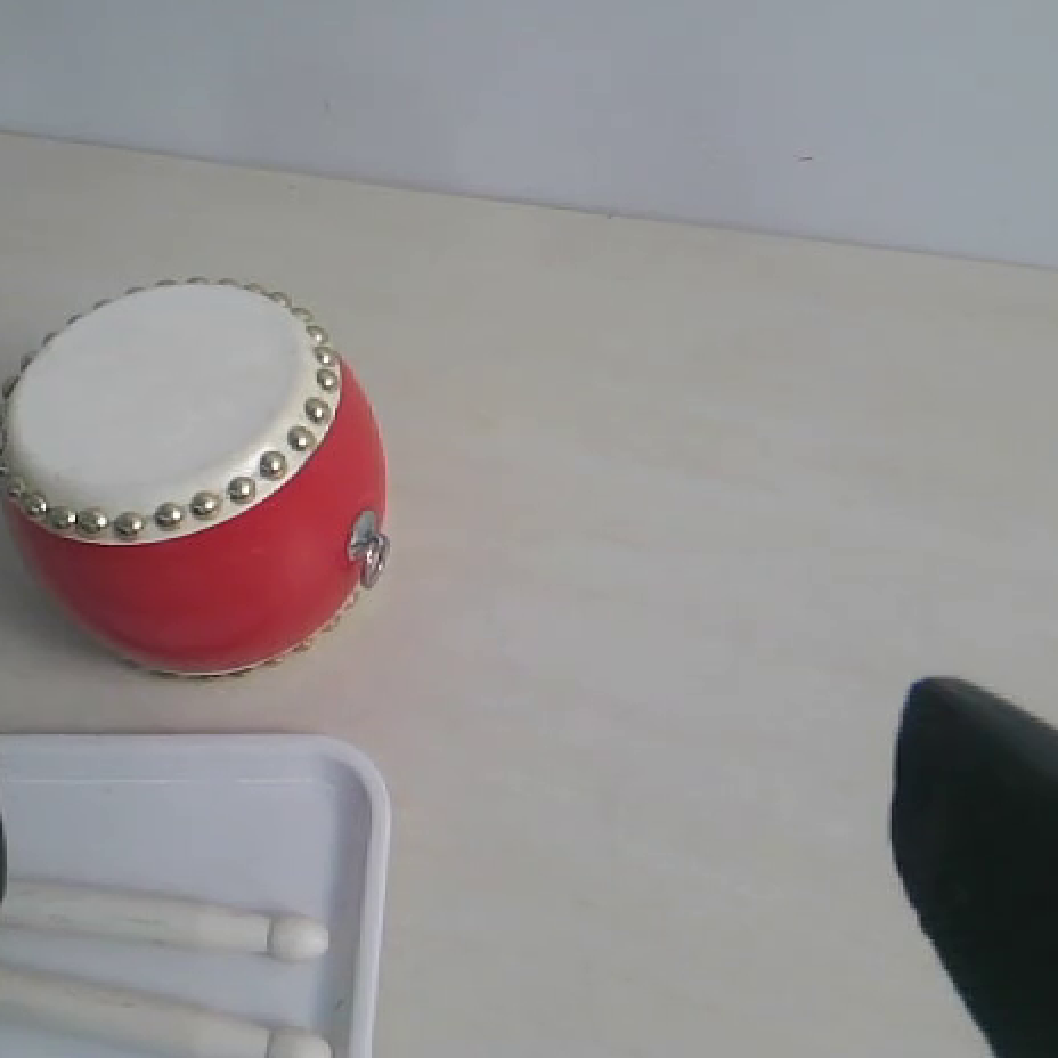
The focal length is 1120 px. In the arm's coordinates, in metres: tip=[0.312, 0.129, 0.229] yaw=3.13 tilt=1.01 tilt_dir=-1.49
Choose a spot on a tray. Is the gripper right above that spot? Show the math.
Tray: pixel (242, 819)
Going straight down, the gripper lands: below the picture
Error right in the picture ≈ -0.098 m
Error up in the picture ≈ 0.094 m
Picture right, in the arm's axes = (cos(yaw), sin(yaw)) = (cos(3.13), sin(3.13)) = (-1.000, 0.012)
Picture up, in the arm's axes = (-sin(yaw), cos(yaw)) = (-0.012, -1.000)
Move = error right · picture right + error up · picture up = -0.098 · (-1.000, 0.012) + 0.094 · (-0.012, -1.000) = (0.097, -0.095) m
Target = tip + move = (0.312, 0.129) + (0.097, -0.095) = (0.409, 0.034) m
Length of the move = √(0.097² + (-0.095)²) = 0.136 m
Lined up (within 0.02 m)? 0.136 ≥ 0.02, so no
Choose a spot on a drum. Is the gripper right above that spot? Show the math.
Drum: pixel (188, 448)
Going straight down, the gripper lands: below the picture
Error right in the picture ≈ -0.101 m
Error up in the picture ≈ 0.181 m
Picture right, in the arm's axes = (cos(yaw), sin(yaw)) = (cos(3.13), sin(3.13)) = (-1.000, 0.012)
Picture up, in the arm's axes = (-sin(yaw), cos(yaw)) = (-0.012, -1.000)
Move = error right · picture right + error up · picture up = -0.101 · (-1.000, 0.012) + 0.181 · (-0.012, -1.000) = (0.099, -0.182) m
Target = tip + move = (0.312, 0.129) + (0.099, -0.182) = (0.411, -0.053) m
Length of the move = √(0.099² + (-0.182)²) = 0.207 m
Lined up (within 0.02 m)? 0.207 ≥ 0.02, so no
